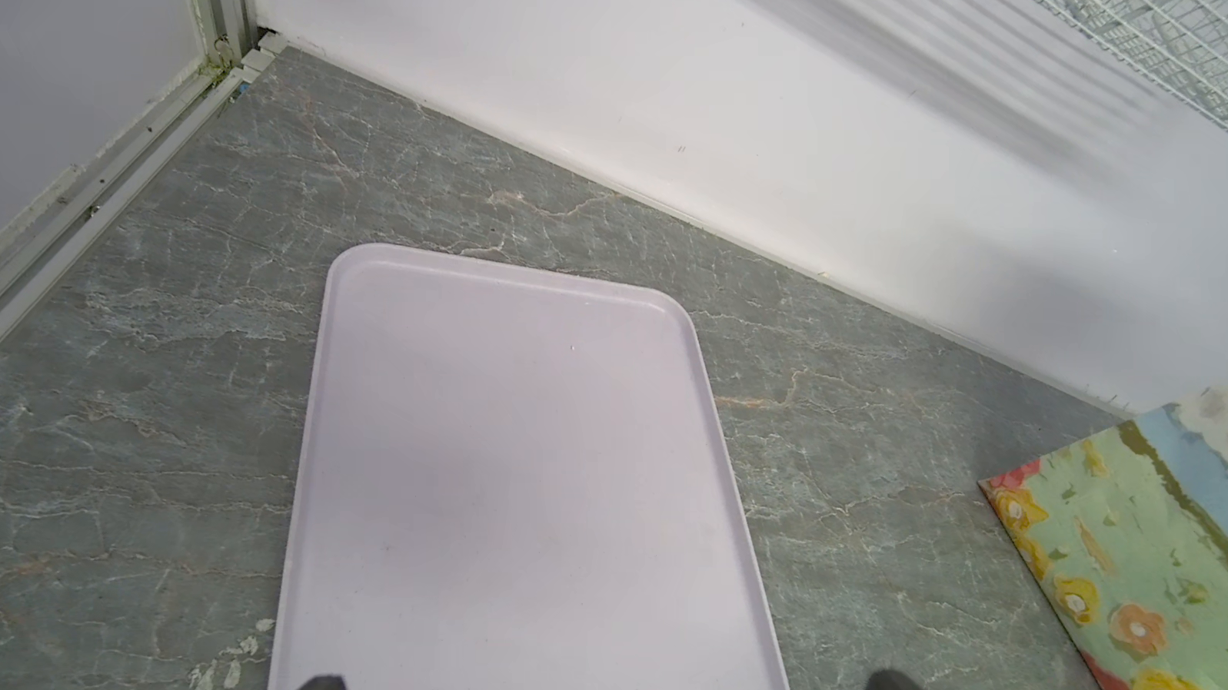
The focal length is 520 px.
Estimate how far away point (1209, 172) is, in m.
0.472
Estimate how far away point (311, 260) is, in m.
0.342
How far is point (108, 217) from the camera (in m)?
0.307
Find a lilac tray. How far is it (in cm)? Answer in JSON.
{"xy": [521, 577], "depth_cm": 29.1}
